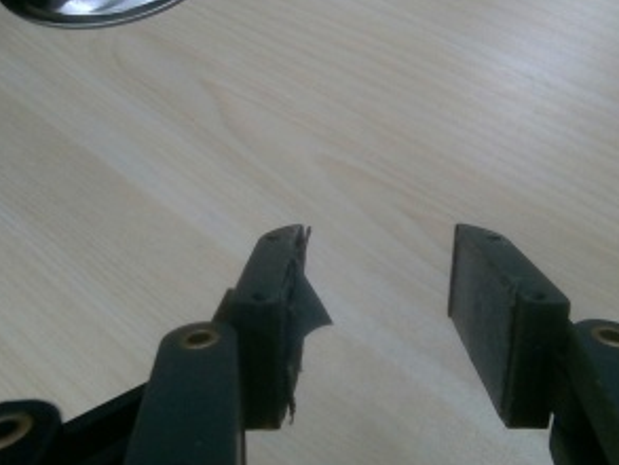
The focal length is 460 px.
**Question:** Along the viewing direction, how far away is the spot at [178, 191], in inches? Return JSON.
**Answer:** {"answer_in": 8.7}

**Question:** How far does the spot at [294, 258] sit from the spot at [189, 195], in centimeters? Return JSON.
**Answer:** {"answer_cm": 14.1}

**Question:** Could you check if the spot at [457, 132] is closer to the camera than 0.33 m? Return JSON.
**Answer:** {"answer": true}

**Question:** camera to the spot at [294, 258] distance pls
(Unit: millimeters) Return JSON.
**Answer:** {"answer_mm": 91}

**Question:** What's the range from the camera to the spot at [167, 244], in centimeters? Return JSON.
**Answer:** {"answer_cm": 20.7}

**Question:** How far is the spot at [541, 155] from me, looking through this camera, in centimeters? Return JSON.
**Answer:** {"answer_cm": 22.1}

